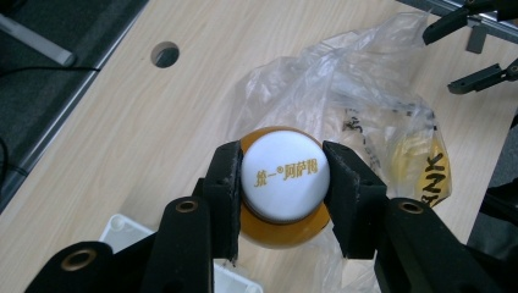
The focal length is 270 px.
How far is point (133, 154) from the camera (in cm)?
40.5
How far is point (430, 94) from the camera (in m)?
0.39
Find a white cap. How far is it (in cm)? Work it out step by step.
Position in the image: (285, 166)
Edge pixels: (285, 131), (285, 221)
Size in the image = 221 - 131 = 90 px
Physical size ~ 3.0 cm
Depth = focal length * physical size / size in the image = 270 * 3.0 / 90 = 9.0 cm
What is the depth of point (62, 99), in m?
1.24
